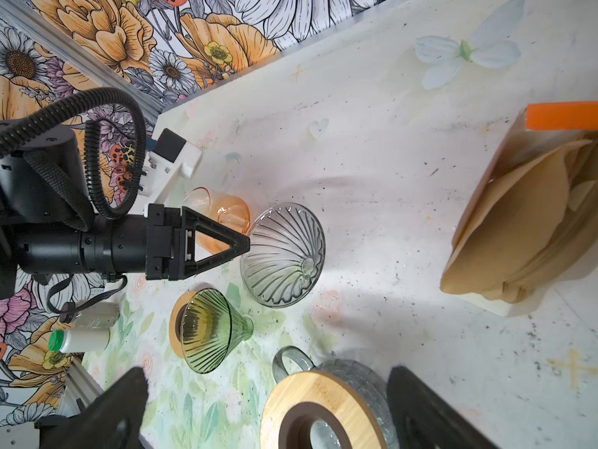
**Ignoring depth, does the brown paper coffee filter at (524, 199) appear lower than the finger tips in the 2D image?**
No.

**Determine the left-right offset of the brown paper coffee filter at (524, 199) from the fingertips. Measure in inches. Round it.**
Right: 7 inches.

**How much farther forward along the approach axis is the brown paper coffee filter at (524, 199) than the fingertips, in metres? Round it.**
0.09 metres.

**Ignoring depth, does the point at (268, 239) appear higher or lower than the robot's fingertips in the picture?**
Higher.

